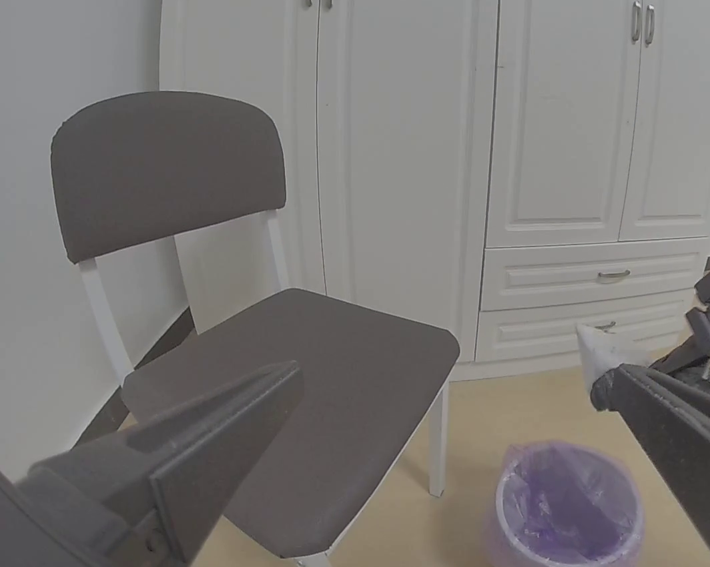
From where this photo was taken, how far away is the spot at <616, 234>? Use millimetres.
~756 mm
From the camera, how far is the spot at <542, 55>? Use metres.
~0.577 m
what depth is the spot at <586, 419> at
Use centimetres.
~80.4 cm
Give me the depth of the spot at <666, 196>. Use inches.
~27.0 in
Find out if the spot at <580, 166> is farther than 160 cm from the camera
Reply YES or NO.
NO
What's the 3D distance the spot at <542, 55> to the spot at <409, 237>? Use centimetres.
~54.0 cm
